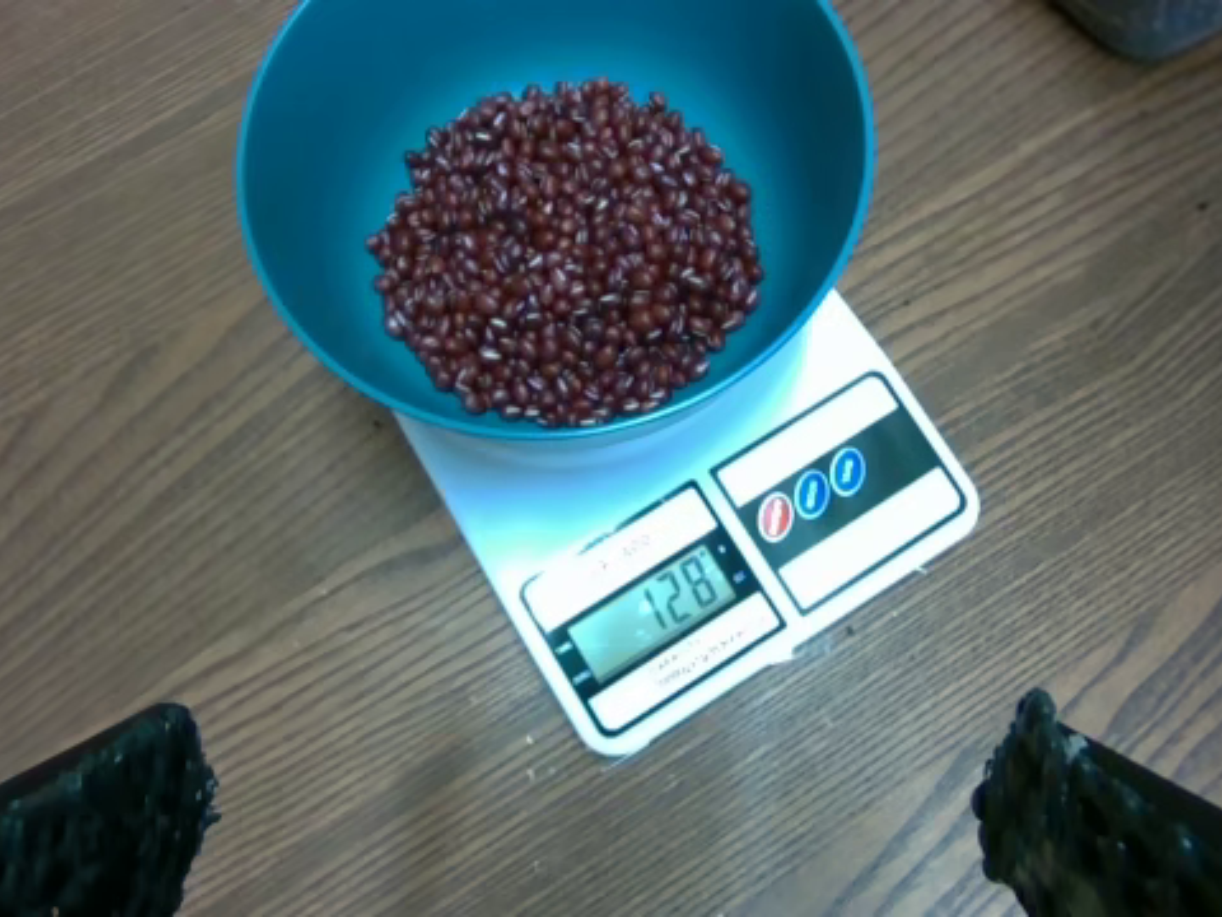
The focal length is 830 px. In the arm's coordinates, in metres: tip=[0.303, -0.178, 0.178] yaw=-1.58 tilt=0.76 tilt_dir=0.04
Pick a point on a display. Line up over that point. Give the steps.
Display: pixel (686, 589)
Spot straight below the gripper: (630, 730)
Gap right in the image ≈ 0.018 m
Gap up in the image ≈ 0.044 m
Image right, in the arm's axes = (cos(yaw), sin(yaw)) = (cos(-1.58), sin(-1.58)) = (-0.009, -1.000)
Image up, in the arm's axes = (-sin(yaw), cos(yaw)) = (1.000, -0.009)
Move = gap right × image right + gap up × image up = 0.018 × (-0.009, -1.000) + 0.044 × (1.000, -0.009) = (0.044, -0.018) m
Goal = tip + move = (0.303, -0.178) + (0.044, -0.018) = (0.347, -0.196) m
Length of the move = √(0.044² + (-0.018)²) = 0.048 m
Already lined up (within 0.02 m)? 0.048 ≥ 0.02, so no
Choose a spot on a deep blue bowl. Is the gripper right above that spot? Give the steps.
Deep blue bowl: pixel (380, 67)
Spot straight below the gripper: (630, 730)
Gap right in the image ≈ -0.078 m
Gap up in the image ≈ 0.197 m
Image right, in the arm's axes = (cos(yaw), sin(yaw)) = (cos(-1.58), sin(-1.58)) = (-0.009, -1.000)
Image up, in the arm's axes = (-sin(yaw), cos(yaw)) = (1.000, -0.009)
Move = gap right × image right + gap up × image up = -0.078 × (-0.009, -1.000) + 0.197 × (1.000, -0.009) = (0.198, 0.076) m
Goal = tip + move = (0.303, -0.178) + (0.198, 0.076) = (0.501, -0.102) m
Length of the move = √(0.198² + 0.076²) = 0.212 m
Lined up (within 0.02 m)? 0.212 ≥ 0.02, so no
